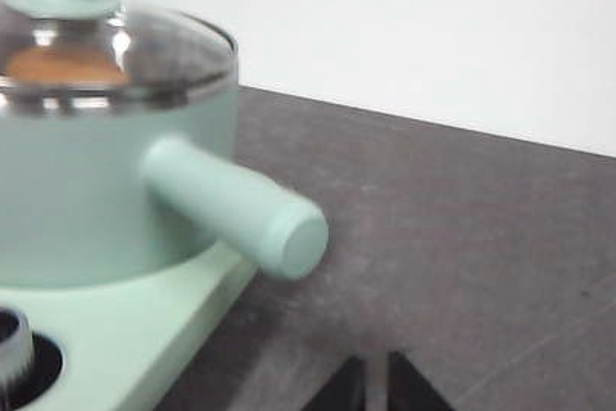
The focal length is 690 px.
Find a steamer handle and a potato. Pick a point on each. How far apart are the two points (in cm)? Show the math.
Steamer handle: pixel (237, 207), depth ≈ 25.7 cm
Potato: pixel (64, 67), depth ≈ 27.2 cm
Gap in the image plane ≈ 8.9 cm
Depth gap = 27.2 − 25.7 = 1.5 cm
Distance = √(gap in the image plane² + depth gap²) = √(8.9² + 1.5²) = 9.0 cm
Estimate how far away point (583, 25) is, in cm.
66.0
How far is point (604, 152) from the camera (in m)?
0.71
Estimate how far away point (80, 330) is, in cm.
27.6
